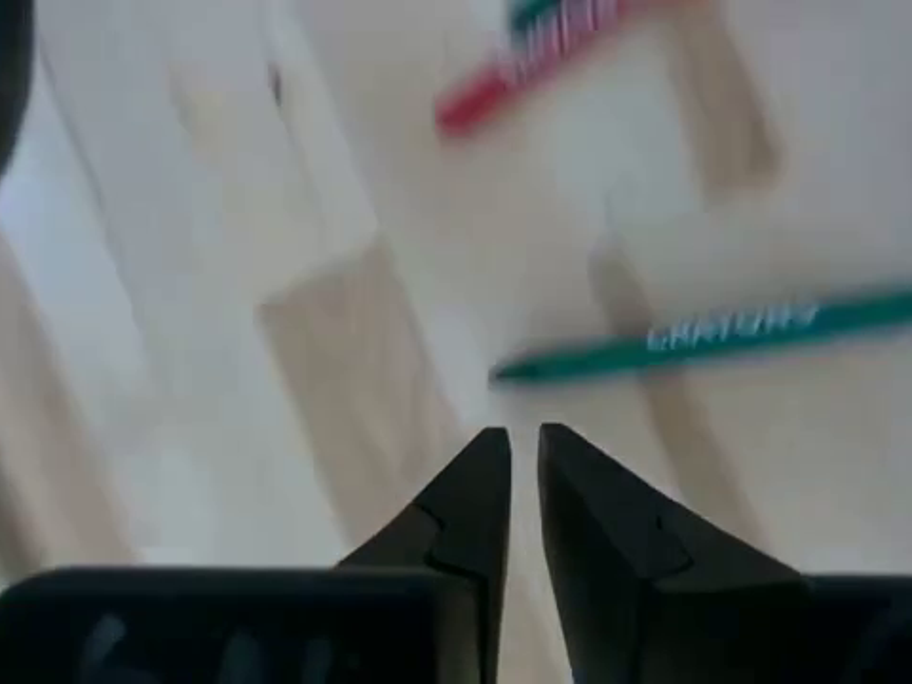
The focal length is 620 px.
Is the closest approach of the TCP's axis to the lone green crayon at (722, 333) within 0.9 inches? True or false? false
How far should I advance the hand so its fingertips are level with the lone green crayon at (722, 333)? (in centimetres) 2.3
